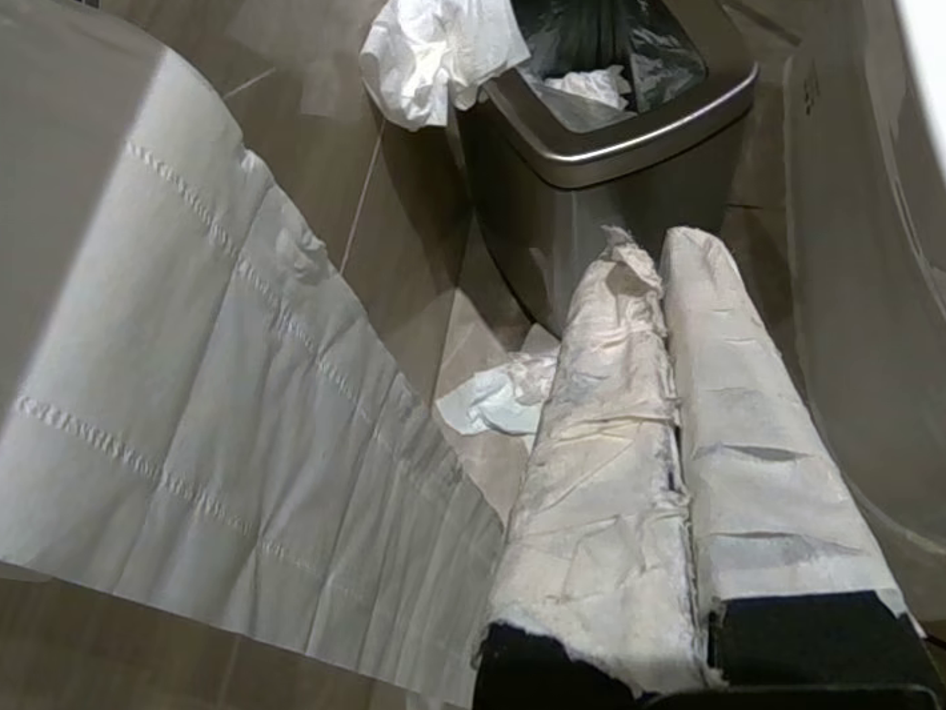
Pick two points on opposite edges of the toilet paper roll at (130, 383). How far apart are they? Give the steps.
Physical size ≈ 10.4 cm
Endpoints: (76, 583), (210, 89)
Apparent size = √((210 − 76)² + (583 − 89)²) = 512 px
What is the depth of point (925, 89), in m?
0.418
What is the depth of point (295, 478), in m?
0.252
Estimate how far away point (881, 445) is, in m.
0.616
